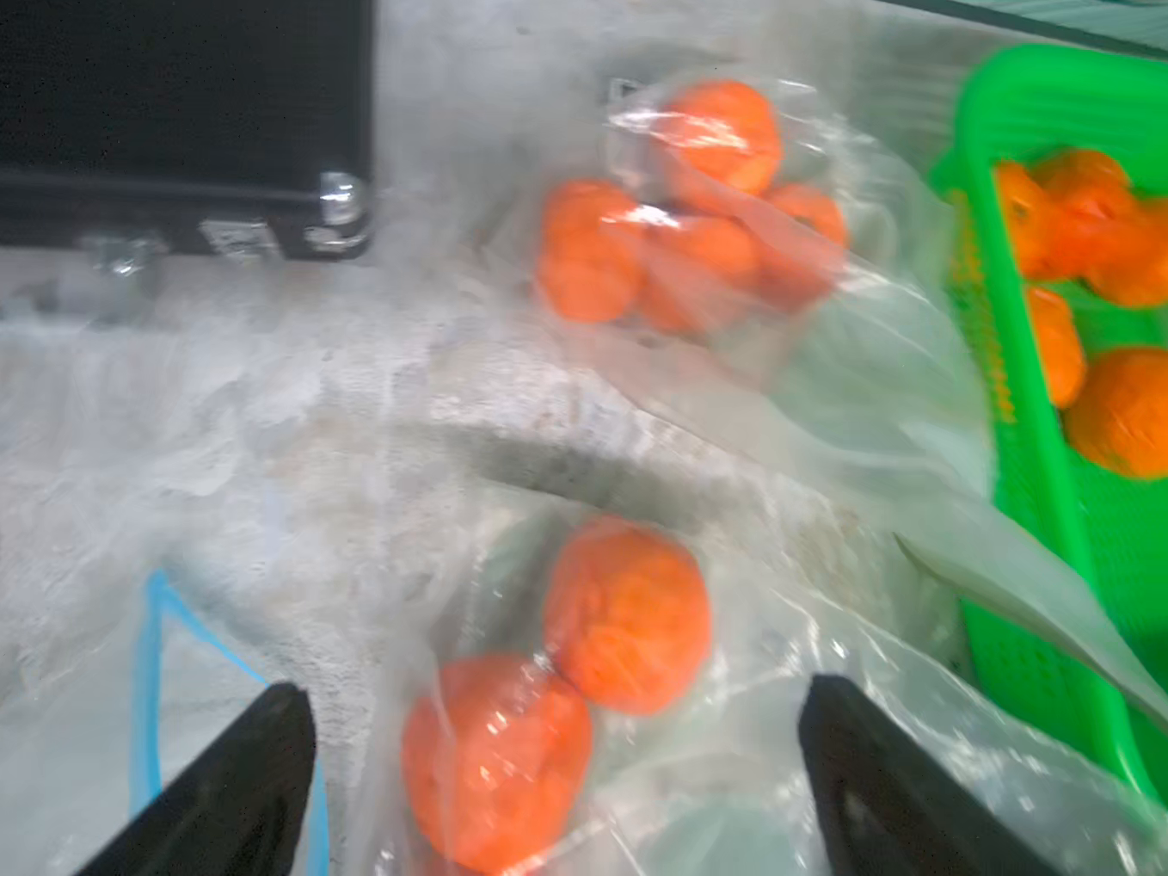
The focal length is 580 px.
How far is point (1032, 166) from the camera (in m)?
0.365
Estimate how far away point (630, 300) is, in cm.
29.2
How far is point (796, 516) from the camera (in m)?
0.327
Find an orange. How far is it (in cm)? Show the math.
Location: (495, 737)
Edges: (403, 728), (577, 793)
Size in pixels = sqrt((577 - 403)^2 + (793 - 728)^2) = 186 px
Actual size ≈ 7.6 cm
Distance from the camera = focal length * actual size / size in pixels = 580 * 7.6 / 186 = 23.7 cm
